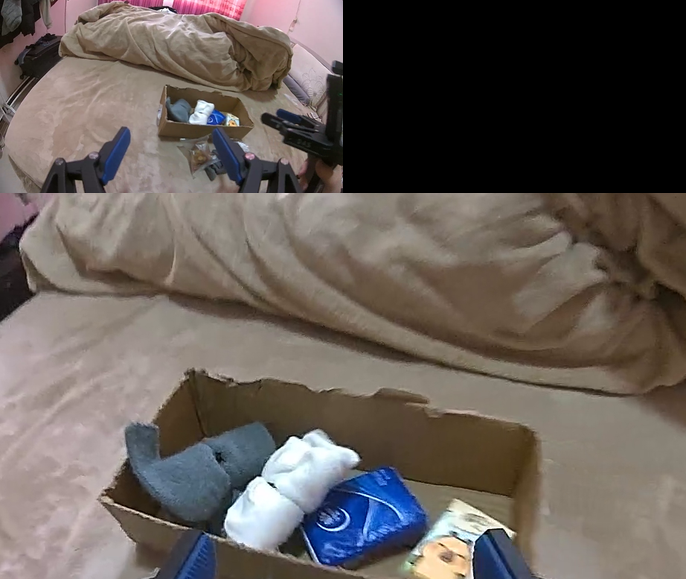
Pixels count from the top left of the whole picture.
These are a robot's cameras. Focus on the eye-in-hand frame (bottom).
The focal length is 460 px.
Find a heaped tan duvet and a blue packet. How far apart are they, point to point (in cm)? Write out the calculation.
Heaped tan duvet: pixel (500, 225), depth: about 35.7 cm
Blue packet: pixel (367, 527), depth: about 27.7 cm
Difference in the image plane: about 26.2 cm
Depth difference = 35.7 - 27.7 = 8.0 cm
Straight-line distance = sqrt(difference in the image plane^2 + depth difference^2) = sqrt(26.2^2 + 8.0^2) = 27.4 cm
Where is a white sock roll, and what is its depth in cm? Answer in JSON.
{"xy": [285, 507], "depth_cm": 26.5}
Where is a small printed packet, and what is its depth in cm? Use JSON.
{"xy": [449, 552], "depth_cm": 25.4}
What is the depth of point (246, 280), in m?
0.485
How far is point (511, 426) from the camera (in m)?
0.281
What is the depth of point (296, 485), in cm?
26.8
